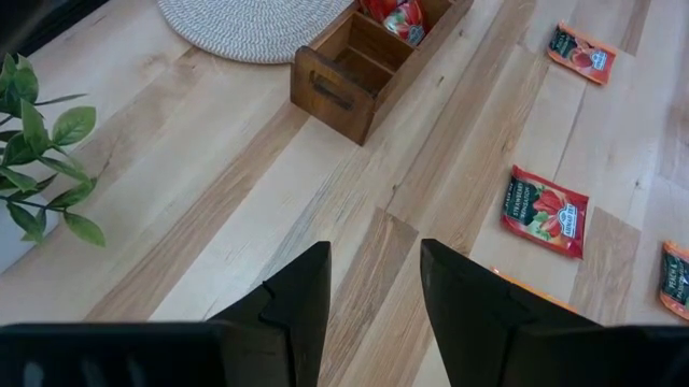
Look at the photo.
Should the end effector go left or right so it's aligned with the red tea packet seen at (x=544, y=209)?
Right.
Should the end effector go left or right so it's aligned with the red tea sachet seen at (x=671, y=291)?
Right.
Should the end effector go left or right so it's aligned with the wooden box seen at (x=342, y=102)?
Left.
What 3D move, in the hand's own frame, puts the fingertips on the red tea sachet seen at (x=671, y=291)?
26.4 centimeters to the right, 12.0 centimeters down, 15.2 centimeters forward.
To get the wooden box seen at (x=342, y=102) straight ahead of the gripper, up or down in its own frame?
Up.
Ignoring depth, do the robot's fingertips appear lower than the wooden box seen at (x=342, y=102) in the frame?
Yes.
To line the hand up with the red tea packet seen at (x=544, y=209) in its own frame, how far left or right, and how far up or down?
16.2 centimeters to the right, 5.8 centimeters down.
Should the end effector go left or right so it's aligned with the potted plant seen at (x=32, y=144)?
Left.
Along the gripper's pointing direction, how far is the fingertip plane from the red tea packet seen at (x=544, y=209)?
18.6 centimeters.
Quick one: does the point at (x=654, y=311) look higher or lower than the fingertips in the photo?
Lower.
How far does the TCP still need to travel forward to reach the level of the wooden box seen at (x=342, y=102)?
18.7 centimeters.
